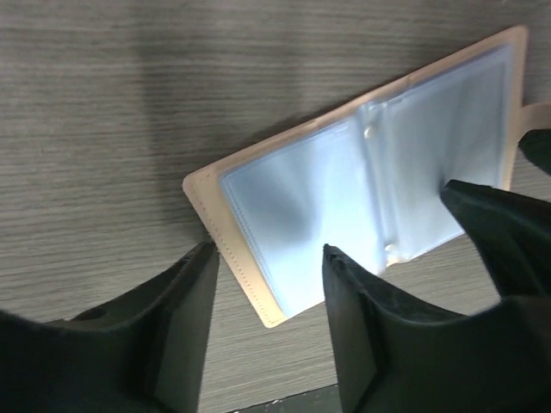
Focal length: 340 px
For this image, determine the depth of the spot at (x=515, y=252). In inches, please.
About 5.3 inches from the camera.
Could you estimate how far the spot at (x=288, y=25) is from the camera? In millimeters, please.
The camera is 117 millimeters from the spot at (x=288, y=25).
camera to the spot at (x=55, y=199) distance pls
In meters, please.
Roughly 0.124 meters from the viewpoint.
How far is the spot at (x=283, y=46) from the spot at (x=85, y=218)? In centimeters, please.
Somewhere around 9.9 centimeters.
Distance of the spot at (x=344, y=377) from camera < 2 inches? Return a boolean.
false
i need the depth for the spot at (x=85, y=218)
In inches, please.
I'd estimate 5.2 inches.
